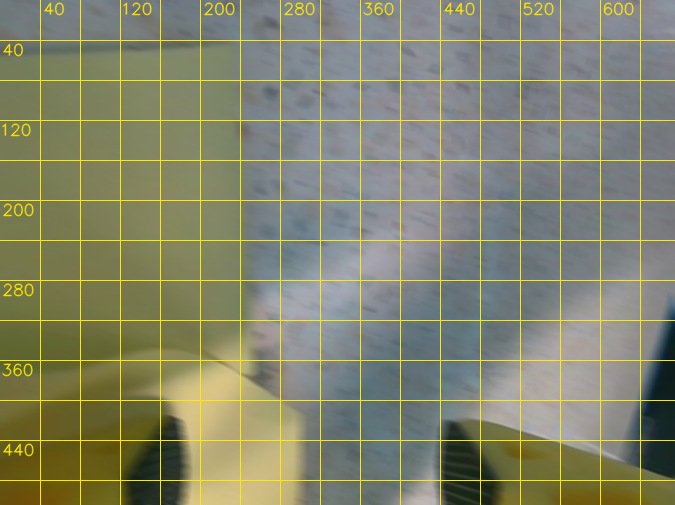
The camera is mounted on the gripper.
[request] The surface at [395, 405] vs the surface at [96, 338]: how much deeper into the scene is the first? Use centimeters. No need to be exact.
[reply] 8 cm
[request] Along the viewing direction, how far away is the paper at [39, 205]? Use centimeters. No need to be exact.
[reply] 7 cm
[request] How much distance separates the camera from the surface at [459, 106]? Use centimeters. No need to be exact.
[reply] 14 cm
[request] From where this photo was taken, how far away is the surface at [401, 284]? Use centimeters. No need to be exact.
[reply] 14 cm
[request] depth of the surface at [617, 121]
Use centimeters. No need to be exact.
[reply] 24 cm
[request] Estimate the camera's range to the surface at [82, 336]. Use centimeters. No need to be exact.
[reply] 8 cm
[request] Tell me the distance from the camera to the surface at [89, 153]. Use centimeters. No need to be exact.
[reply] 7 cm
